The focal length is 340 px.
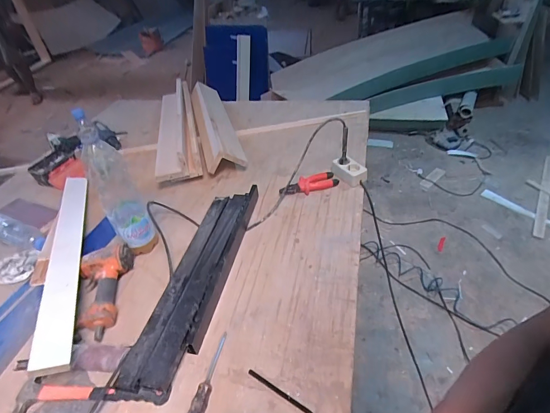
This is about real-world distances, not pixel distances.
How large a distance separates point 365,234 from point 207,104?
105.5 cm

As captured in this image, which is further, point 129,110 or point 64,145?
point 129,110

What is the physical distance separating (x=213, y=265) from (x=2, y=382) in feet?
1.424

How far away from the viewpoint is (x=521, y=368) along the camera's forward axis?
0.370m

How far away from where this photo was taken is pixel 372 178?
2.222 m

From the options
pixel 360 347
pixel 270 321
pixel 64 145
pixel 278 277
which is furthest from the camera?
pixel 360 347

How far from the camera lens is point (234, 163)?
1074 millimetres

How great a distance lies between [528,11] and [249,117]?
191.9cm

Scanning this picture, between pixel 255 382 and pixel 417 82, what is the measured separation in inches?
95.02

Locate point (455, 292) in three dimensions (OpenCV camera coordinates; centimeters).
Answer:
(81.8, 39.0, 155.4)

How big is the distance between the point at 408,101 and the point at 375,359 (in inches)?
73.05

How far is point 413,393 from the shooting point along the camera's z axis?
4.156ft

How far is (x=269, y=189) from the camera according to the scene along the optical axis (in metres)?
1.045

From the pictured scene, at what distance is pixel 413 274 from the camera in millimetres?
1667

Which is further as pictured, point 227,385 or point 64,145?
point 64,145

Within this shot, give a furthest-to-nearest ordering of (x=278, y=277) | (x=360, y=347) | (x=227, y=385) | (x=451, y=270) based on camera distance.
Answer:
(x=451, y=270), (x=360, y=347), (x=278, y=277), (x=227, y=385)

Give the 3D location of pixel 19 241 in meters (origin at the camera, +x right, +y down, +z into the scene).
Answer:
(-0.685, 0.094, 0.920)

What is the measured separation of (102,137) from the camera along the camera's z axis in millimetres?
1302

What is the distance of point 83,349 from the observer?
659 mm

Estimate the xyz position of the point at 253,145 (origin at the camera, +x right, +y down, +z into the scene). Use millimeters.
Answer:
(-75, -213, 1204)

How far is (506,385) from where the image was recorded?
0.374m

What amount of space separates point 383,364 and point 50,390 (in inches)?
45.96

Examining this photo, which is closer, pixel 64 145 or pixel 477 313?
pixel 64 145
